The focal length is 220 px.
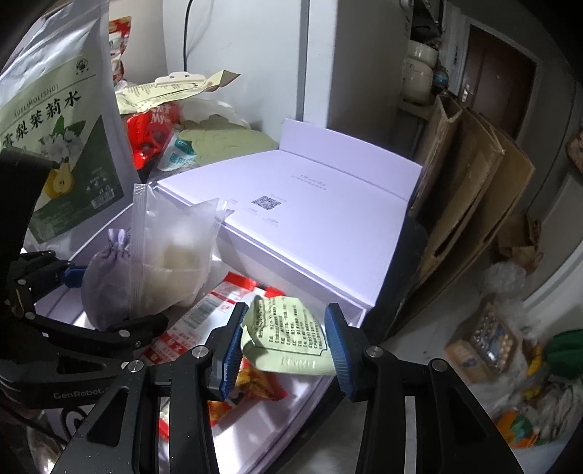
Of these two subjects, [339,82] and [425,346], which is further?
[425,346]

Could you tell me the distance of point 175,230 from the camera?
5.02 inches

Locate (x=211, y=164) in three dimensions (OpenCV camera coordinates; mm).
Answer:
(-90, -101, 245)

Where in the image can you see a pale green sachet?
(288,335)

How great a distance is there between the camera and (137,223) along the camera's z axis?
0.354 ft

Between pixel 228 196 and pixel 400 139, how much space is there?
907 mm

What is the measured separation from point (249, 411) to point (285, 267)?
10.7 cm

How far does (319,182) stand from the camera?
0.250 metres

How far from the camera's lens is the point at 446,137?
204mm

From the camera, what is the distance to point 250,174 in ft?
0.772

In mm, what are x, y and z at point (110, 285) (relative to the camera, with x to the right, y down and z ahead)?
(-119, 24, 115)

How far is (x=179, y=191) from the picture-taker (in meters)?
0.185

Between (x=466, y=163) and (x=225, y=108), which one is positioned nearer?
(x=466, y=163)

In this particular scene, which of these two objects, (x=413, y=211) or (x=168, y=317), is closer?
(x=168, y=317)

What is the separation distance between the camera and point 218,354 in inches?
2.87

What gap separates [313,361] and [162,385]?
0.221 feet

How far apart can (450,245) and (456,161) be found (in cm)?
21.9

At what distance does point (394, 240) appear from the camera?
0.183 meters
